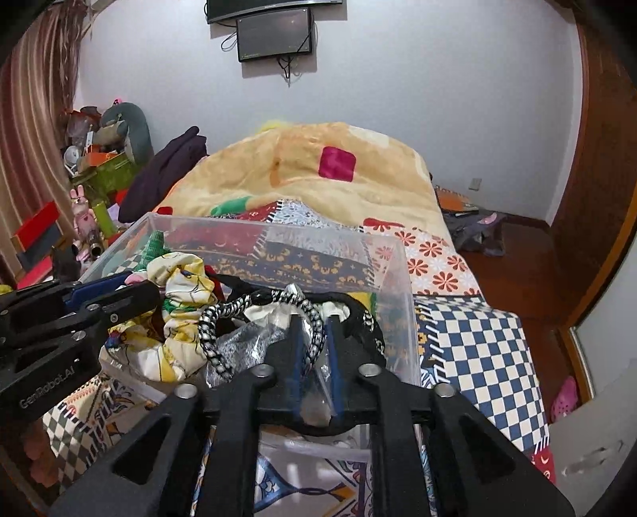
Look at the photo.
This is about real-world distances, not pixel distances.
The Euclidean distance from point column 346, row 148 to point column 342, row 89 measures 0.821 m.
Point column 342, row 89 lies at roughly 1.062 m from the camera.
Relative to the camera, point column 428, row 337 sits at a depth of 0.198 m.
